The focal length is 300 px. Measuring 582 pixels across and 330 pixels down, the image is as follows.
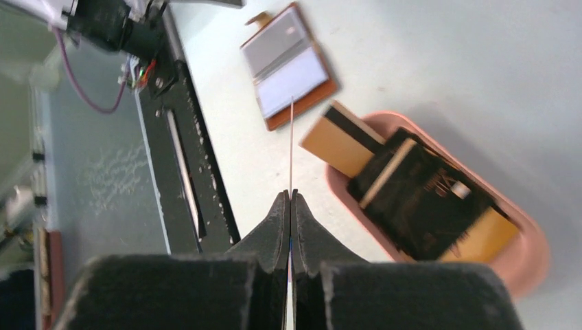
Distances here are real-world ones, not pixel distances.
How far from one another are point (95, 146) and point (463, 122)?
0.68 metres

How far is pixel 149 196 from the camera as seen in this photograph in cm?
50.3

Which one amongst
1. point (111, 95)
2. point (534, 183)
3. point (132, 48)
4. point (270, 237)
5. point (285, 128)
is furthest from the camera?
point (111, 95)

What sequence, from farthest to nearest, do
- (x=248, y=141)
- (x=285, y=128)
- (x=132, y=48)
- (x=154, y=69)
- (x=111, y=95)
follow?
(x=111, y=95) > (x=154, y=69) > (x=132, y=48) > (x=248, y=141) > (x=285, y=128)

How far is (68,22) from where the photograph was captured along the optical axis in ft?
1.38

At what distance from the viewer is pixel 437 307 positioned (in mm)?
30

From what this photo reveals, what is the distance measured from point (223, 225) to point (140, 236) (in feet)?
0.61

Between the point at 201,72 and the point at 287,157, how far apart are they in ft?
0.77

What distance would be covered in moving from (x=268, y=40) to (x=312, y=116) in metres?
0.13

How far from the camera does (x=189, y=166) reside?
469mm

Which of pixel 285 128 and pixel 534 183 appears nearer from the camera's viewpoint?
pixel 534 183

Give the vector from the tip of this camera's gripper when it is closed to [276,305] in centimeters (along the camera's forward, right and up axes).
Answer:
(-9.9, -0.1, -0.7)

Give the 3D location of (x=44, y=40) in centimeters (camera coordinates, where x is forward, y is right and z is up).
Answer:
(79.9, -68.0, 33.8)

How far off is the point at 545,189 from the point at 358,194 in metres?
0.16

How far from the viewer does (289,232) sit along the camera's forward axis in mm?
93

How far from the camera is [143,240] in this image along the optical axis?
0.49 meters

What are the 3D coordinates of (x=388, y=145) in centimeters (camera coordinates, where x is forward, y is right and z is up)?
(30.5, 9.8, 2.0)

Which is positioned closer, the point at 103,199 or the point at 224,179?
the point at 224,179

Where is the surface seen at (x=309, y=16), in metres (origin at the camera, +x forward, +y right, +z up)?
(0.396, 0.022, 0.200)

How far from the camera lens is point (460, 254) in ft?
0.84

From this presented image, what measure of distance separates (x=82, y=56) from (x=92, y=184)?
0.35 m

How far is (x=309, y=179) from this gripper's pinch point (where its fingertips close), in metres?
0.21

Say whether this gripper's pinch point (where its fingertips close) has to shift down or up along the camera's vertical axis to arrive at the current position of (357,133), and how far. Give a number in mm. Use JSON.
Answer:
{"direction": "up", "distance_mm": 48}

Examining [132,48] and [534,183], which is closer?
[534,183]

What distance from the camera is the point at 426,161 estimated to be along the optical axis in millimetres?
281

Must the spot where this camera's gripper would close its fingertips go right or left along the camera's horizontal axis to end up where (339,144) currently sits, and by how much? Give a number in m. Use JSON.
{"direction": "right", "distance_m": 0.047}

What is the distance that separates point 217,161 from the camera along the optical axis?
0.45 metres
